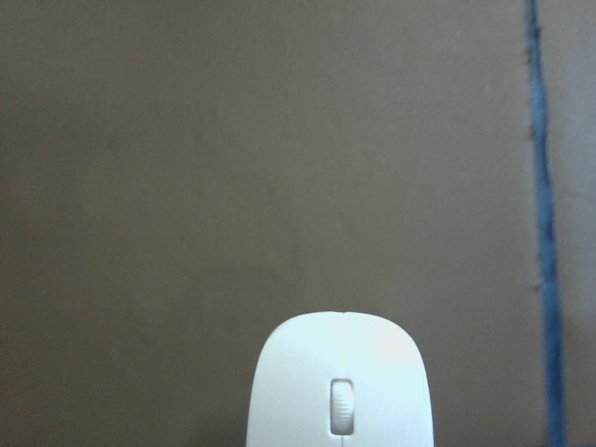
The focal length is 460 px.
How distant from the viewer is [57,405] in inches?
8.25

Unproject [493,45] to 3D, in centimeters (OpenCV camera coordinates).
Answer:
(10.8, -9.8, 25.1)

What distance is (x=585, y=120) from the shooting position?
24.9cm

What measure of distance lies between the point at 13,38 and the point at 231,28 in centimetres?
11.0

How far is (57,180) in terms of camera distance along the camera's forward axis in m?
0.226

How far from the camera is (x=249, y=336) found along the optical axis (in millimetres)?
219

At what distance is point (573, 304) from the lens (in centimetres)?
23.3

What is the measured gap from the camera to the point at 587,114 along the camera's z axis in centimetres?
24.9

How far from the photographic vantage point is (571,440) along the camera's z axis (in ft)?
0.730

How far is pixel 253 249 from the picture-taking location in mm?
226

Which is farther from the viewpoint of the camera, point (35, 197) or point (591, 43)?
point (591, 43)

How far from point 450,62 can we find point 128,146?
0.175 metres

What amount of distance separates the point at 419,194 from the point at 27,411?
21.3 centimetres

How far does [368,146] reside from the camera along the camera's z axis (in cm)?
23.8

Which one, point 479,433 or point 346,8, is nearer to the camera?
point 479,433

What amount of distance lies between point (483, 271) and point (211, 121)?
158 millimetres

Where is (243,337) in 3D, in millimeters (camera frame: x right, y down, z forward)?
(-26, 55, 219)

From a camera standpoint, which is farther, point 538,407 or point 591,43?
point 591,43

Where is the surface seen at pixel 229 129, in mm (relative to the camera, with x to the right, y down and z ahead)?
(-35, -48, 235)

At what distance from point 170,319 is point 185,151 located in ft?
0.272

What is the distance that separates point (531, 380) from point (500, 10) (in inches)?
7.83
